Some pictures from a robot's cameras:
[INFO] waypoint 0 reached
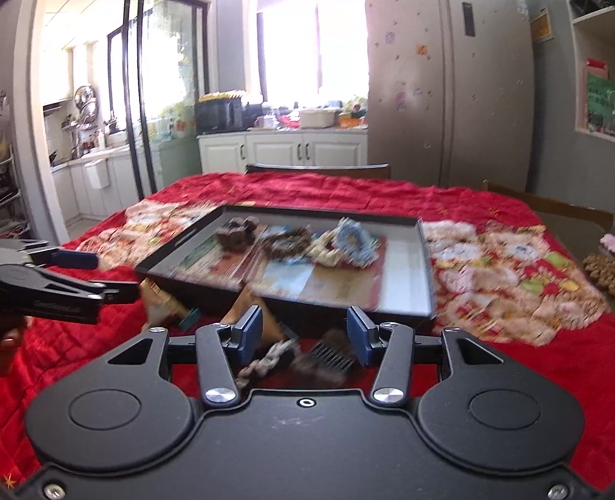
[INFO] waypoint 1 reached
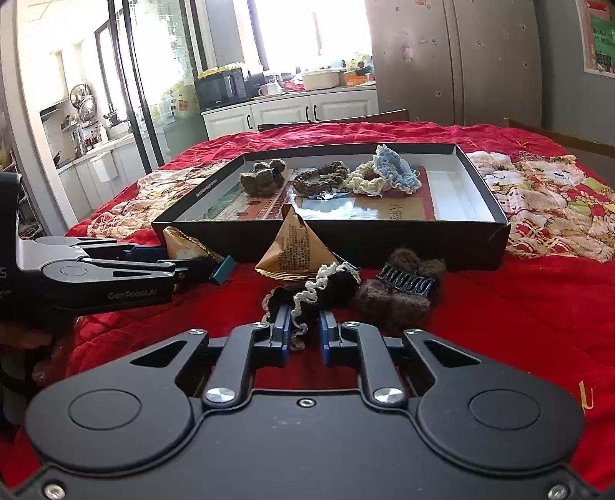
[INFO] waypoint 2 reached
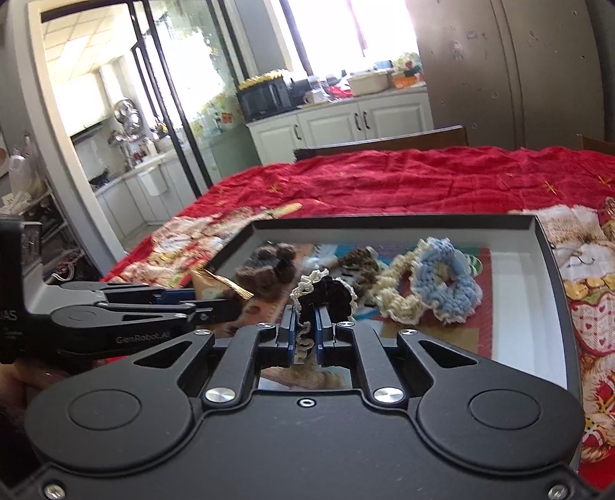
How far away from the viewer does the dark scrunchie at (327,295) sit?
0.14 m
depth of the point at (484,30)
0.75 m
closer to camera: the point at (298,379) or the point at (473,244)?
the point at (298,379)
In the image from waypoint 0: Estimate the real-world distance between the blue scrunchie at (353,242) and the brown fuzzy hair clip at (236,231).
0.15 m
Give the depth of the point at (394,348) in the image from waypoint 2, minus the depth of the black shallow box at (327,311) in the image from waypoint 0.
-0.14 m
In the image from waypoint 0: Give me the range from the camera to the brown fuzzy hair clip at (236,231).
0.38 m
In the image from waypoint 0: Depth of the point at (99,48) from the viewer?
2.40 m
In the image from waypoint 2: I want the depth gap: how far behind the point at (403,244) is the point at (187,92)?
1.47 m
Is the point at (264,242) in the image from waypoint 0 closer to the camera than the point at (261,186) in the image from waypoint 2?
yes
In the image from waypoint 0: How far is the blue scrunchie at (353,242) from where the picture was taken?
0.35 m
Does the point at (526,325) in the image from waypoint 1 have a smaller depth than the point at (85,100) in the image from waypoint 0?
yes
